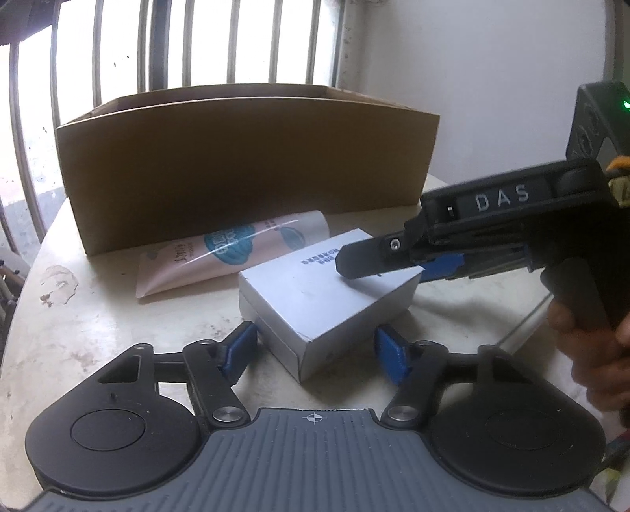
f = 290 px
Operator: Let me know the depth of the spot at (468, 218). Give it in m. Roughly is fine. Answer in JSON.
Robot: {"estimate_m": 0.09}
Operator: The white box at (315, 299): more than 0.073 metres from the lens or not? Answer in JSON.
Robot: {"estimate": true}
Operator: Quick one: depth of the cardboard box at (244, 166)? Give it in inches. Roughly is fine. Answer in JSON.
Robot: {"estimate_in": 8}
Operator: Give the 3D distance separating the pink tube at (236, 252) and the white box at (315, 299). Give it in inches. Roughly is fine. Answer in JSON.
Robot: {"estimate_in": 3}
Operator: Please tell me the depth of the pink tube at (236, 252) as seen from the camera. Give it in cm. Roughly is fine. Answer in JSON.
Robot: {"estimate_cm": 19}
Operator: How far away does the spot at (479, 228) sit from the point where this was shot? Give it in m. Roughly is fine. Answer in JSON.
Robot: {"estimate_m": 0.09}
